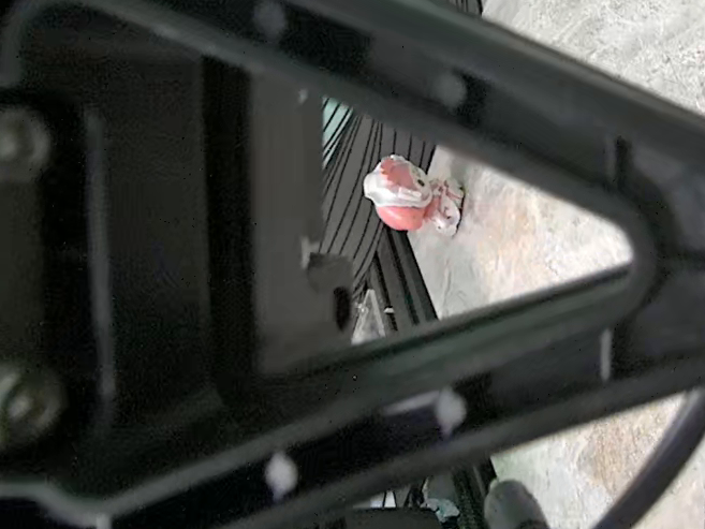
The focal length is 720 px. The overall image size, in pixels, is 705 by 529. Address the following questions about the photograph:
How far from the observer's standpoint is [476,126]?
60mm

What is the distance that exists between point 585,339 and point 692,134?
1.8cm

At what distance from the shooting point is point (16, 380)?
75 mm

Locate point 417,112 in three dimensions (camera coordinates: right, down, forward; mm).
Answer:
(6, -12, 60)

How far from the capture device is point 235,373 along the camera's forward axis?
0.290 feet

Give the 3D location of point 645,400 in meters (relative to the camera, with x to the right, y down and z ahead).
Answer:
(0.024, 0.011, 0.058)

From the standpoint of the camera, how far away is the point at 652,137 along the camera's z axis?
0.05 m

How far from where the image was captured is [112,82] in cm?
7.3

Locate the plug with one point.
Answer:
[508,520]

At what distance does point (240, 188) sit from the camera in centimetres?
8.6

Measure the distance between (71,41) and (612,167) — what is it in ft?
0.15

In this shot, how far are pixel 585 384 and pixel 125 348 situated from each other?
0.04m

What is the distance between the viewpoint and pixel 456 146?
60 millimetres

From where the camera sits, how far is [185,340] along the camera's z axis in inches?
3.25

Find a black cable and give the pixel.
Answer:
[665, 476]
